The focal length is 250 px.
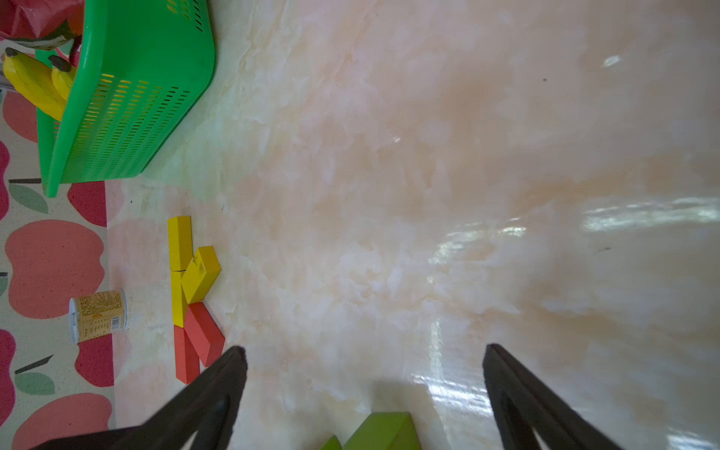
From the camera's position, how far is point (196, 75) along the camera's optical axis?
0.256 m

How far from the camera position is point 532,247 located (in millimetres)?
114

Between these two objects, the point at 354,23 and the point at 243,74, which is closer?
the point at 354,23

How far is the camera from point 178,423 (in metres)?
0.063

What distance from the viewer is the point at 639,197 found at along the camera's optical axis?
3.76 inches

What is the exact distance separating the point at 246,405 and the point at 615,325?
0.284 meters

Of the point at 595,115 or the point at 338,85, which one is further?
the point at 338,85

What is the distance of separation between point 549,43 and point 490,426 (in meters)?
0.169

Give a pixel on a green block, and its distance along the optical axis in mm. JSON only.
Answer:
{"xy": [384, 428], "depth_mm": 141}

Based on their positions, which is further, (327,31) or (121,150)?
(121,150)

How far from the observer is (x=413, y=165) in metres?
0.146

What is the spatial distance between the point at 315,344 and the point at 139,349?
433 millimetres

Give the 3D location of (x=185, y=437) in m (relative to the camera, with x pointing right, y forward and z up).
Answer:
(-0.046, 0.066, -0.053)

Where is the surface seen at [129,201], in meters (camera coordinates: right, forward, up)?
(-0.419, 0.455, 0.027)

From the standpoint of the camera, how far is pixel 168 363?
0.350 m

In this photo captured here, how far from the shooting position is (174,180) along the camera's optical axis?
1.104ft

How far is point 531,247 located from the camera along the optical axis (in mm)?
114

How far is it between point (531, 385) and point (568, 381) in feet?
0.183
